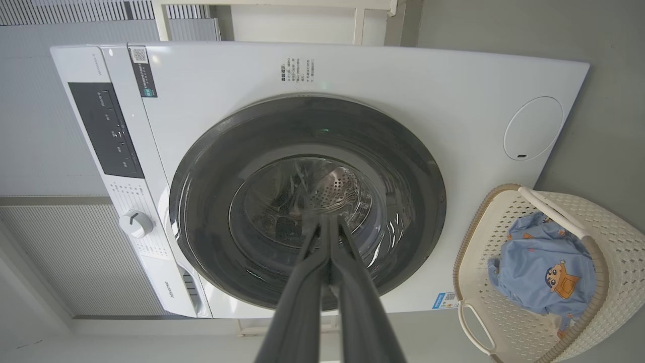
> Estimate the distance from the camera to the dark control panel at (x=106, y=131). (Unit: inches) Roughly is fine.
Approx. 14 inches.
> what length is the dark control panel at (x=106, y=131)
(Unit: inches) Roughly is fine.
Approx. 6 inches.
